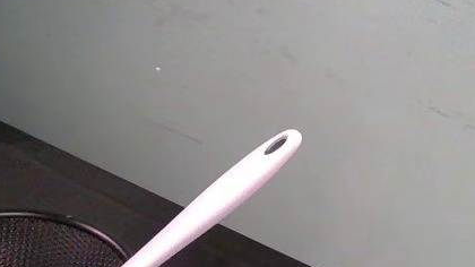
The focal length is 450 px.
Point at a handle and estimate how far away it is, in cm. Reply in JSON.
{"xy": [243, 179], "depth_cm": 17.7}
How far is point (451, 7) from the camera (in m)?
0.580
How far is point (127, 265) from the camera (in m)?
0.187
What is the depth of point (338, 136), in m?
0.687
